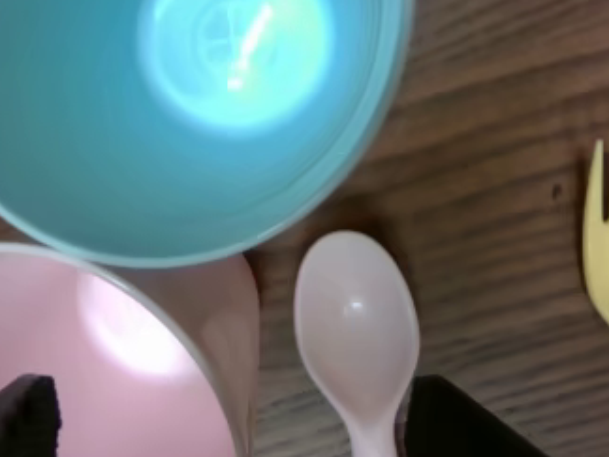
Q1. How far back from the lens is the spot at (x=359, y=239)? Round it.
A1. From the lens, the spot at (x=359, y=239) is about 16 centimeters away.

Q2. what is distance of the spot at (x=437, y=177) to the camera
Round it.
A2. Relative to the camera, the spot at (x=437, y=177) sits at a depth of 17 centimeters.

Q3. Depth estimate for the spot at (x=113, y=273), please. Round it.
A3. In camera coordinates, the spot at (x=113, y=273) has a depth of 9 centimeters.

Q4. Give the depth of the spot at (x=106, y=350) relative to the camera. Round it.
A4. The spot at (x=106, y=350) sits 18 centimeters from the camera.

